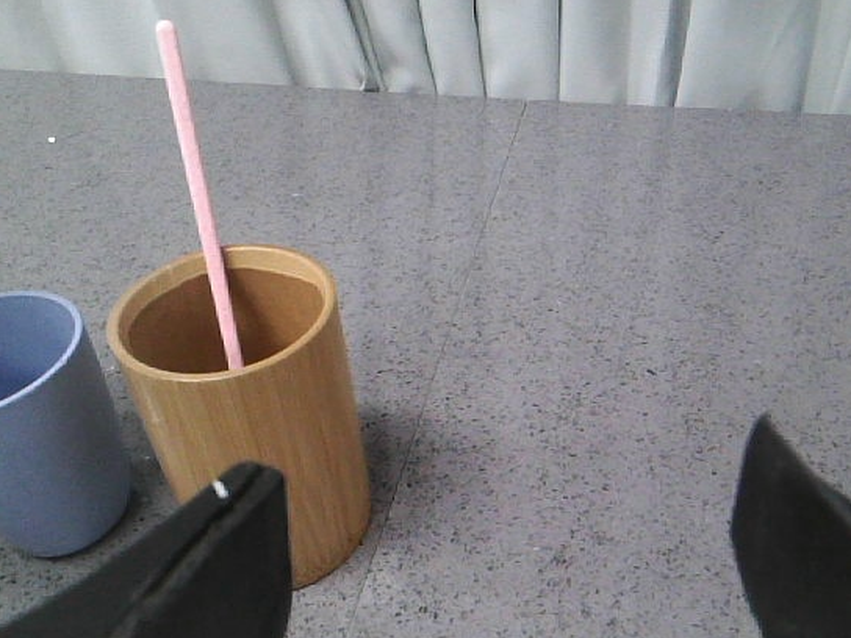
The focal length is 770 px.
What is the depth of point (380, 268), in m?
0.529
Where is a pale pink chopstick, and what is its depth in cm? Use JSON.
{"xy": [219, 296], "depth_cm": 30.8}
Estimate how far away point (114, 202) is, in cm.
60.4
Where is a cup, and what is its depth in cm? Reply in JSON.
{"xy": [63, 468], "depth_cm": 32.1}
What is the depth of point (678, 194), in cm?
59.6
